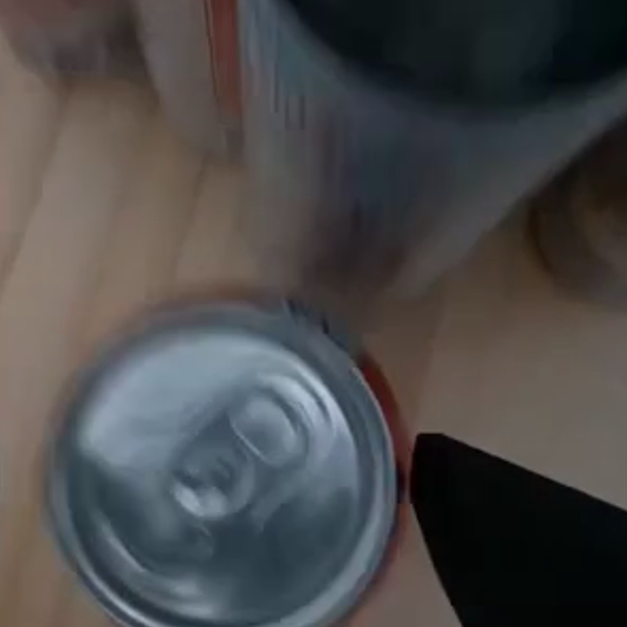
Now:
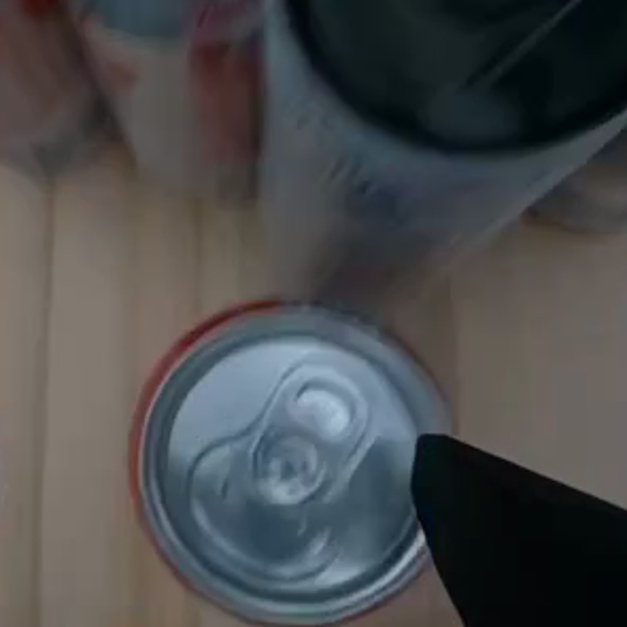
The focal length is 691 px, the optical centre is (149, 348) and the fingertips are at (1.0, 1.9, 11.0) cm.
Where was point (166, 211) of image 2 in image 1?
[172, 156]
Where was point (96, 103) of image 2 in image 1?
[124, 8]
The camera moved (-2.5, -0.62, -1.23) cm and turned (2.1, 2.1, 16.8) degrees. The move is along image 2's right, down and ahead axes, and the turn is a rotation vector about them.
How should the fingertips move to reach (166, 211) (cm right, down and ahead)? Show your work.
Match in image 1: (172, 156)
Lens distortion: small
Without the rotation = (172, 156) rotated by (-2.1, -2.1, -16.8) degrees = (95, 188)
Disparity in x = 95 - 166 = -71 px
Pixels from centre = 95 - 149 = -54 px
Depth = (focal length * move right - pixels from centre * move ahead) / disparity = (691 * (-2.5) - (-54) * (-1.23)) / (-71) = (-1727.5 - 66.42) / (-71) = -1793.92 / (-71) = 25.3 cm
Right of the camera = (x - centre x) * depth / focal length = (166 - 149) * 25.3 / 691 = 0.6 cm
Down from the camera = (y - centre y) * depth / focal length = (211 - 348) * 25.3 / 691 = -5.0 cm
From the fingertips = (right, down, depth) - fingertips = (0.6, -5.0, 25.3) - (1.0, 1.9, 11.0) = (-0.4, -6.9, 14.3) cm
Is that point where the fingertips would close? no
